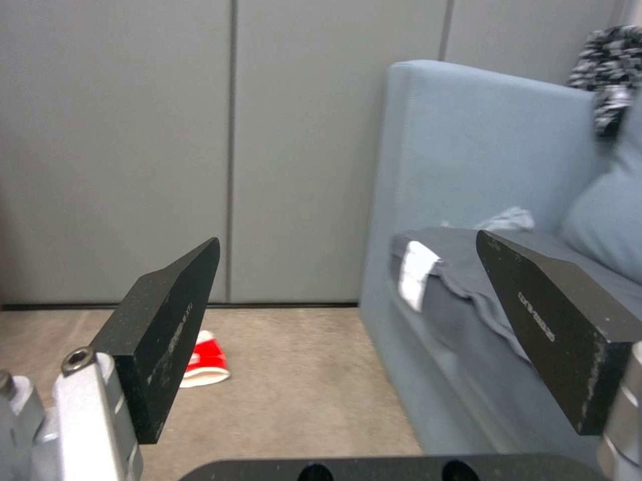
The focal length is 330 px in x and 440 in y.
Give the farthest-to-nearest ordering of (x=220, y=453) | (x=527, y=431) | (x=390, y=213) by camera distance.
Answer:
(x=390, y=213)
(x=220, y=453)
(x=527, y=431)

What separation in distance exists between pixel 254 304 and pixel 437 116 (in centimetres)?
66.7

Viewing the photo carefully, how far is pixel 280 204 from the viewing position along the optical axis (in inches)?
36.89

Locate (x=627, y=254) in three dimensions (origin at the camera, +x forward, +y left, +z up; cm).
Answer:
(61.0, -57.7, -2.2)

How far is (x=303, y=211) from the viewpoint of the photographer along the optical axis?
0.962 m

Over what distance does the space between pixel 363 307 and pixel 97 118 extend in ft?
2.647

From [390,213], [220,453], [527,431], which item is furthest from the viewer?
[390,213]

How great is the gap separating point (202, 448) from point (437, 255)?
1.738ft

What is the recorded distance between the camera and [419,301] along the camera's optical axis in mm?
591

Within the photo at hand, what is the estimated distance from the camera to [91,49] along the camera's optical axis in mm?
702

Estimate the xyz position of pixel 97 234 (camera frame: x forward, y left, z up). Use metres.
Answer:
(0.858, 0.593, 0.008)

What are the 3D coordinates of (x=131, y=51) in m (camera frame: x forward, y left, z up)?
(0.718, 0.422, 0.312)

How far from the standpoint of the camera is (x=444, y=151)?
2.615 feet

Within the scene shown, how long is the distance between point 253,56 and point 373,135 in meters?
0.358

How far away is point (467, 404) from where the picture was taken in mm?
467

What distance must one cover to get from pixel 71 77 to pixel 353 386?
0.845 m

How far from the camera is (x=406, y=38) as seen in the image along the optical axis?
0.835 m

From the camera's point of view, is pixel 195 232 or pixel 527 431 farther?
pixel 195 232

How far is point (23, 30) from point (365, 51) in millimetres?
739

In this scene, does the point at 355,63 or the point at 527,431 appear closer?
the point at 527,431

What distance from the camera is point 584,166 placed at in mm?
898

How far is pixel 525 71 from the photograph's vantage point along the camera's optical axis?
94.8 centimetres

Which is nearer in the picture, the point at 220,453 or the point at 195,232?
the point at 220,453
